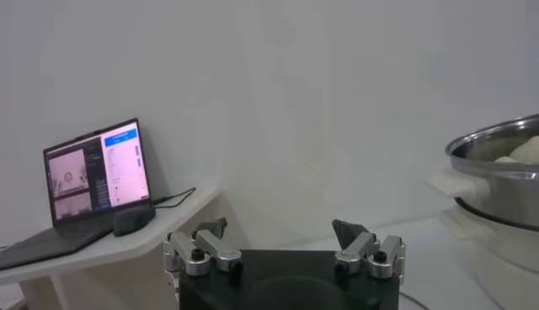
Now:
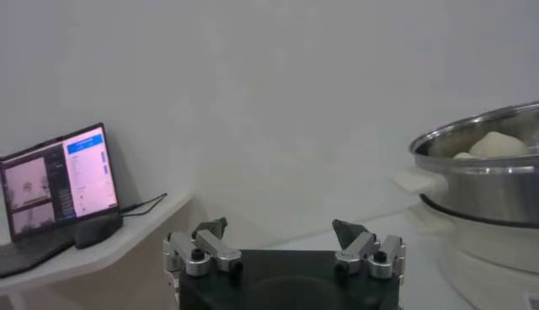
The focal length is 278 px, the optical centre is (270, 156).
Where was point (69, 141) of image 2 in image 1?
[106, 134]
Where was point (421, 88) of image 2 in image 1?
[457, 89]
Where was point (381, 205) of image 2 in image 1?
[409, 209]
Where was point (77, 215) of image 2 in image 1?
[112, 205]
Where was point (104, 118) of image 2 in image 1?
[139, 113]
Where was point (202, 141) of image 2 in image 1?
[231, 138]
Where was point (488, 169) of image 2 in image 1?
[534, 174]
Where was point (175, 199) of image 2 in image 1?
[204, 193]
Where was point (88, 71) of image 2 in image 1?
[125, 68]
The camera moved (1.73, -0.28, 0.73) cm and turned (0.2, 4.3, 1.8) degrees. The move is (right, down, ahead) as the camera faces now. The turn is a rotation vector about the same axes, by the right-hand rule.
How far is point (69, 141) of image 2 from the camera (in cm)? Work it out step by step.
In image 1: (106, 134)
Lens distortion: small
Without the rotation = (106, 134) rotated by (-0.2, -4.3, -1.8) degrees = (76, 140)
Disparity in x = 76 - 69 = 7 px, too small to triangulate
Depth by eye ≈ 75.5 cm
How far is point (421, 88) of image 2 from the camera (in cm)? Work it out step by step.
In image 1: (457, 89)
Lens distortion: small
Without the rotation = (457, 89) rotated by (-0.2, -4.3, -1.8) degrees = (426, 88)
Disparity in x = 426 - 421 = 5 px, too small to triangulate
Depth by eye ≈ 64.6 cm
